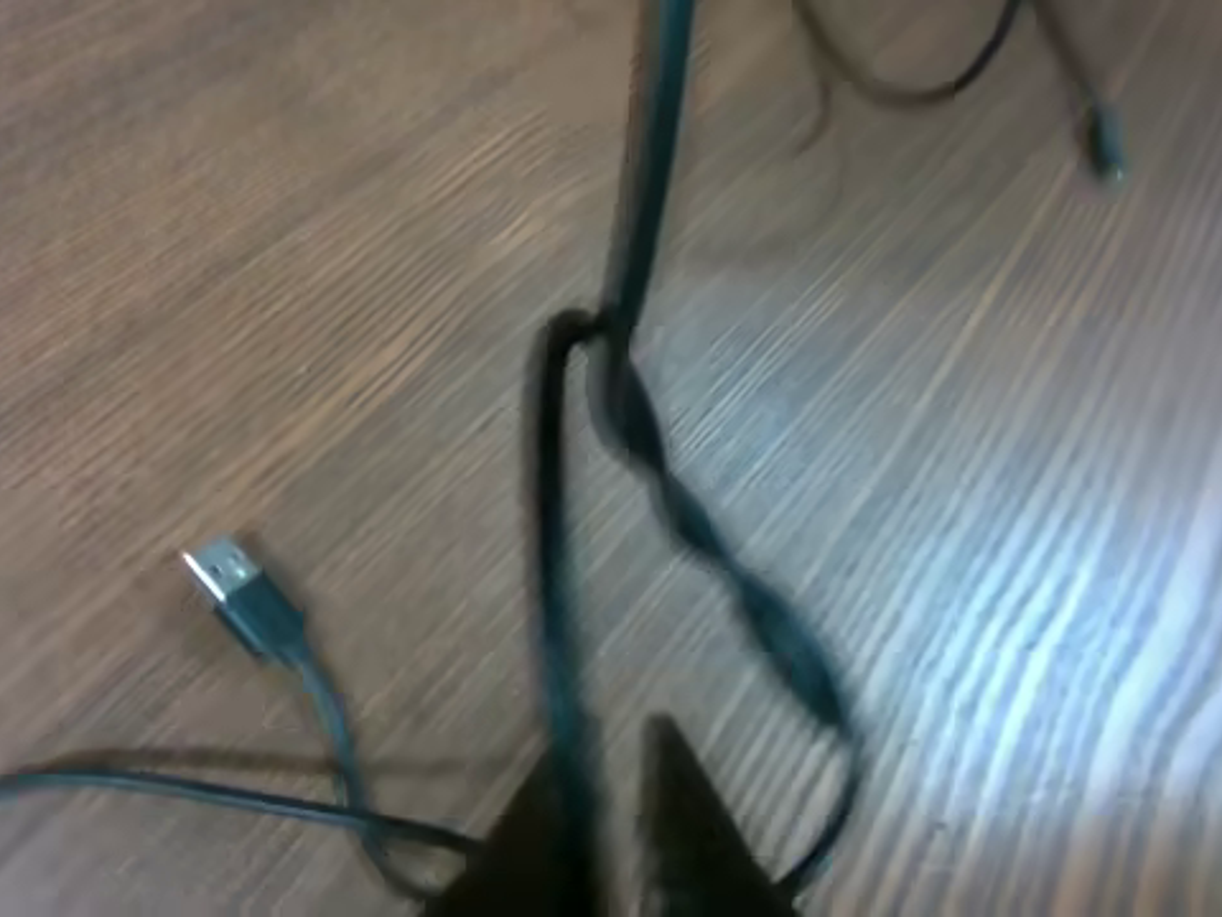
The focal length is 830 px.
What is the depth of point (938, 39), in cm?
34.4
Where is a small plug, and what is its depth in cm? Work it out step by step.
Pixel: (253, 607)
Opposite edges: (203, 548), (299, 660)
Apparent size = √((299 − 203)² + (660 − 548)²) = 148 px
Real size ≈ 3.4 cm
Distance = focal length × real size ÷ apparent size = 830 × 3.4 ÷ 148 = 19.1 cm
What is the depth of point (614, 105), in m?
0.27
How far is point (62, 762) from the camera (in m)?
0.16
